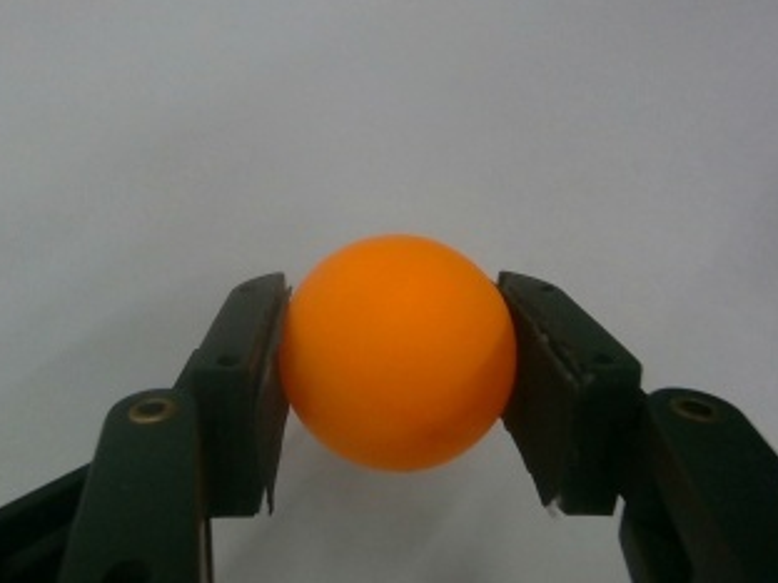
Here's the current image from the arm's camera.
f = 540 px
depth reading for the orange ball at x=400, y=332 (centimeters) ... 6.7
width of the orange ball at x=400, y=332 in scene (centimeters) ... 3.4
